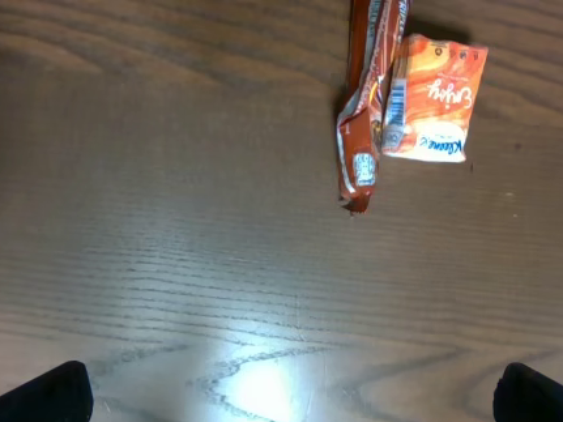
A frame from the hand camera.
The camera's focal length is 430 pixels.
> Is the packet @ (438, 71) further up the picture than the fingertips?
yes
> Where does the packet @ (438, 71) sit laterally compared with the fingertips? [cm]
right: 8.9 cm
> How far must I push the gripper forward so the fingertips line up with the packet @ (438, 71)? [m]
0.204 m
